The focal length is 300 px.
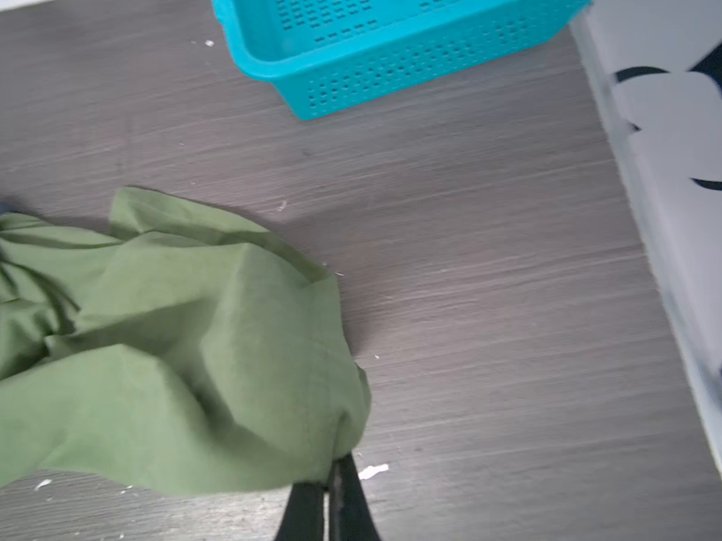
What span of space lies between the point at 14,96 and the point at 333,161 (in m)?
0.41

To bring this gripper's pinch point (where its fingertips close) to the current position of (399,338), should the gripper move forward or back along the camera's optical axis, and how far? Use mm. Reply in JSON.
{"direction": "forward", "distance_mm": 190}

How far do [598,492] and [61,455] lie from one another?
1.465 ft

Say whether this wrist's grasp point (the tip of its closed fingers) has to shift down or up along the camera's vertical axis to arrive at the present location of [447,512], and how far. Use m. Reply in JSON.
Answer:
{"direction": "down", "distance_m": 0.139}

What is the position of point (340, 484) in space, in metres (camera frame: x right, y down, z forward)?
(-0.005, 0.046, 0.070)

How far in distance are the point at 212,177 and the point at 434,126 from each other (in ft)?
0.78

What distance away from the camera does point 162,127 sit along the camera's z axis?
319 mm

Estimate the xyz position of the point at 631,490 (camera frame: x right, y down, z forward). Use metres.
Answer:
(0.215, 0.165, 0.266)

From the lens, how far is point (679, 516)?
0.26 meters

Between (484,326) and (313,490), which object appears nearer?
(313,490)

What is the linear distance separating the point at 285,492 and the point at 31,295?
30.8cm

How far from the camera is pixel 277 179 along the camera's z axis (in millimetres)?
309

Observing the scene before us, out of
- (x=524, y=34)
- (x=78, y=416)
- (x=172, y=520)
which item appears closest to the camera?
(x=78, y=416)

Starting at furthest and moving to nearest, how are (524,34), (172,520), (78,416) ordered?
(524,34)
(172,520)
(78,416)

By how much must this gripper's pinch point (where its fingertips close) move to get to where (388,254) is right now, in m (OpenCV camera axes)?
(0.035, -0.065, 0.203)

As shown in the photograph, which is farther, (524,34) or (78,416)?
(524,34)

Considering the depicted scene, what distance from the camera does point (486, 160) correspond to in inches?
12.36

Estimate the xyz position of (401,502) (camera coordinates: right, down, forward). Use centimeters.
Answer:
(3.3, 18.5, 26.1)

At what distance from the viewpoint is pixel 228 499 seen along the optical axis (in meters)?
0.26

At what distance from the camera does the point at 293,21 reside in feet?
1.11

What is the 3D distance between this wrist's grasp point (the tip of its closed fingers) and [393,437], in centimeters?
20.0

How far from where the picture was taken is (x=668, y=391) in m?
0.28

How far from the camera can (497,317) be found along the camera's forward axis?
0.945 feet

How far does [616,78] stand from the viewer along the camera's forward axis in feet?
1.08

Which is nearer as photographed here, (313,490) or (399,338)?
(313,490)

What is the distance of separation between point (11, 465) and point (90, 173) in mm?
271

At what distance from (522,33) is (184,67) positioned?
35.5 centimetres
